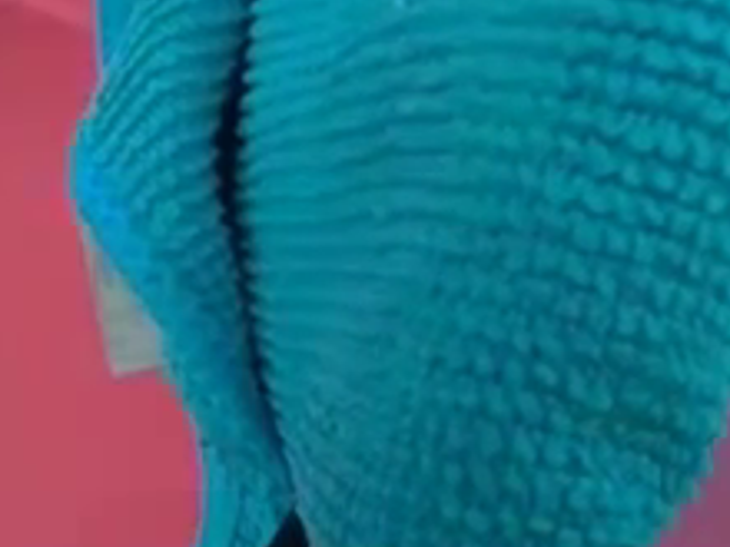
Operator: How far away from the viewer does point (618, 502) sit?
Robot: about 7cm
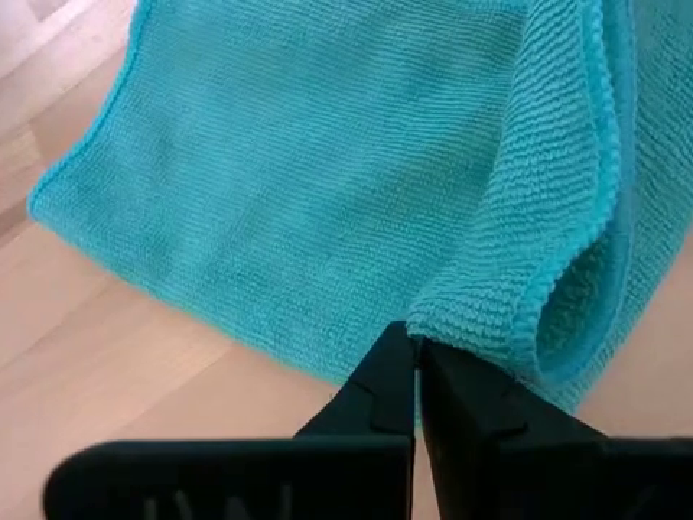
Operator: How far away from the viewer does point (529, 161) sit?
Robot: about 11cm
